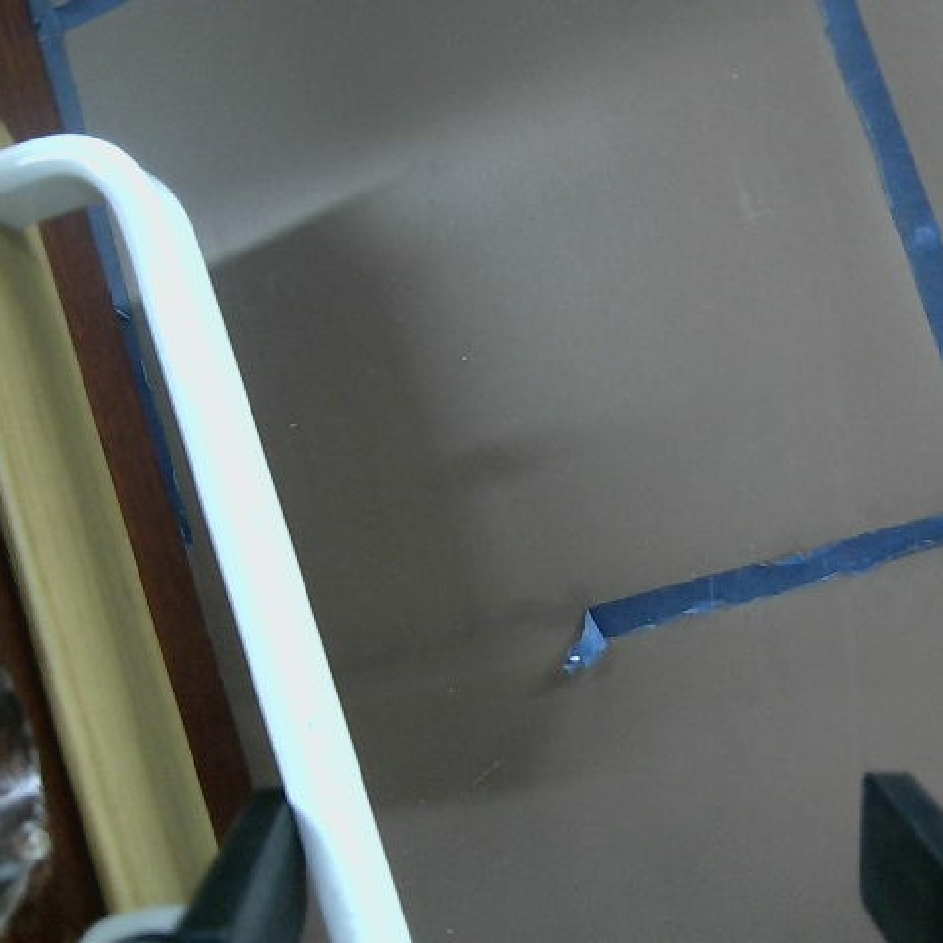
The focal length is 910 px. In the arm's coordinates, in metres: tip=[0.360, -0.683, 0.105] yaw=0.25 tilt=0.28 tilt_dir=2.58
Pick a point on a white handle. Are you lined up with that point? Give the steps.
White handle: pixel (32, 181)
Where the gripper would land: (627, 704)
Offset right in the image ≈ -0.087 m
Offset up in the image ≈ 0.108 m
Image right, in the arm's axes = (cos(yaw), sin(yaw)) = (cos(0.25), sin(0.25)) = (0.969, 0.247)
Image up, in the arm's axes = (-sin(yaw), cos(yaw)) = (-0.247, 0.969)
Move = offset right * image right + offset up * image up = -0.087 * (0.969, 0.247) + 0.108 * (-0.247, 0.969) = (-0.111, 0.083) m
New position = tip + move = (0.360, -0.683) + (-0.111, 0.083) = (0.249, -0.600) m
Length of the move = sqrt((-0.111)^2 + 0.083^2) = 0.139 m
Lined up (within 0.02 m)? 0.139 >= 0.02, so no
